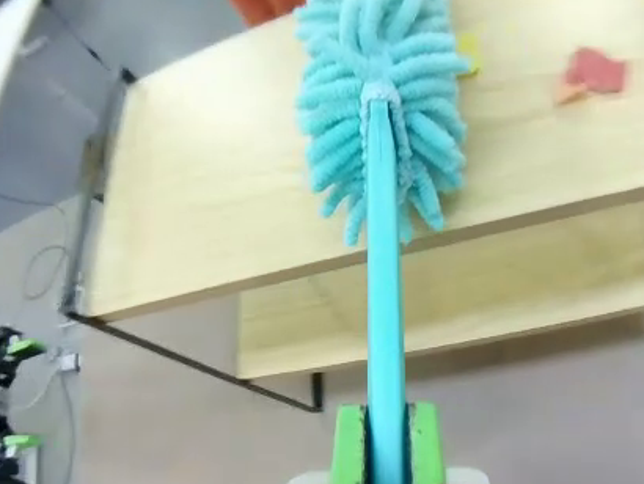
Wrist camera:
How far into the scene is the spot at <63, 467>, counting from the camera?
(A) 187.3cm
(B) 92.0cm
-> A
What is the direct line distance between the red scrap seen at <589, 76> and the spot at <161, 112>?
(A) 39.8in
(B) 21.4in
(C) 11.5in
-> C
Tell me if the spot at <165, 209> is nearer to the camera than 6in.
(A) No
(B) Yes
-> A
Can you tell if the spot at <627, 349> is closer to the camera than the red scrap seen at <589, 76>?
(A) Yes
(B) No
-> B
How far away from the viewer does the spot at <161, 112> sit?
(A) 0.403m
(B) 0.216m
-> A
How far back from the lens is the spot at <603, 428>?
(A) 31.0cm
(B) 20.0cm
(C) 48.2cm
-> C
